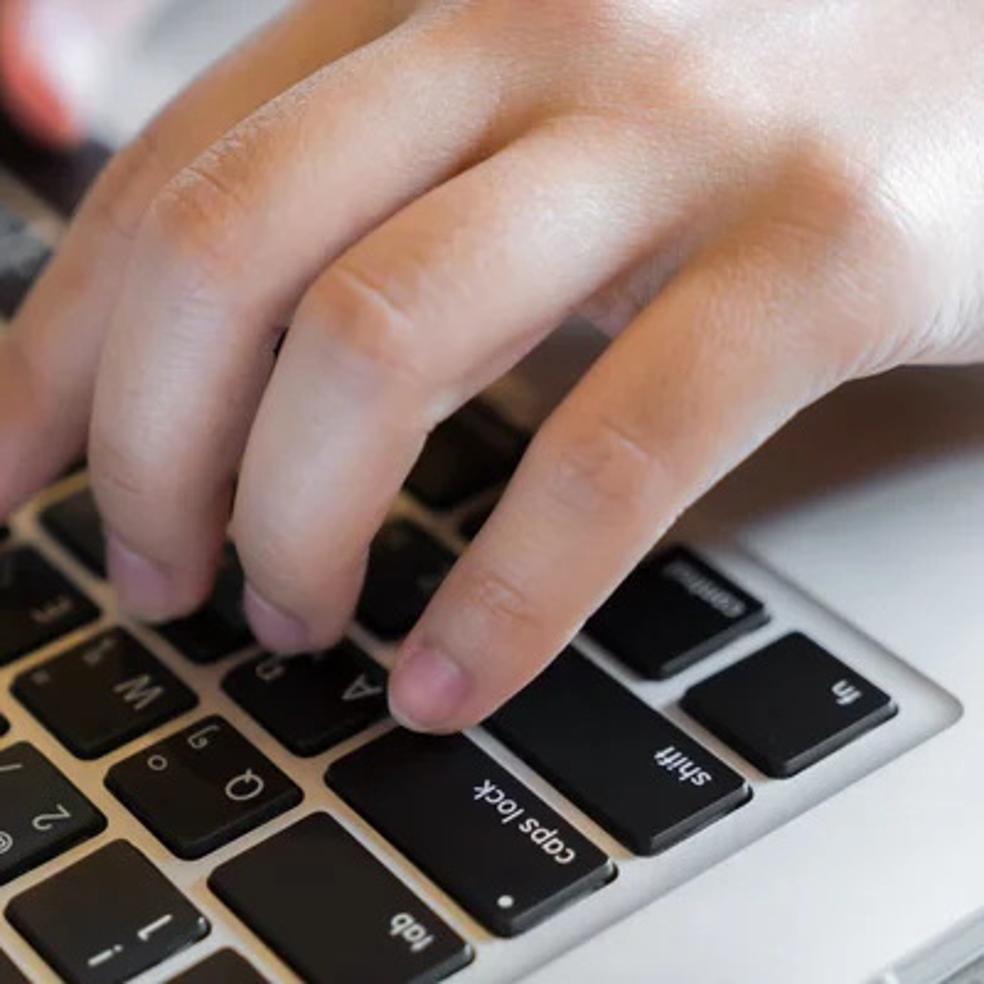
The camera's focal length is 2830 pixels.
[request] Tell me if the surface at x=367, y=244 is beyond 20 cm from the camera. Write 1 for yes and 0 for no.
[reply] 1
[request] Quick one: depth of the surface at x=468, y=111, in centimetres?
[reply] 29.5
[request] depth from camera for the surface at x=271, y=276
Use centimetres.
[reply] 28.8
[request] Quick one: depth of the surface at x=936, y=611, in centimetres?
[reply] 29.8
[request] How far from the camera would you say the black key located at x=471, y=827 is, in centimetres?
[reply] 27.6
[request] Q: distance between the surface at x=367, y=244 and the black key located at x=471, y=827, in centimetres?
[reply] 5.8
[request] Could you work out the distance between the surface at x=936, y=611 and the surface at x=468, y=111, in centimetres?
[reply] 7.2
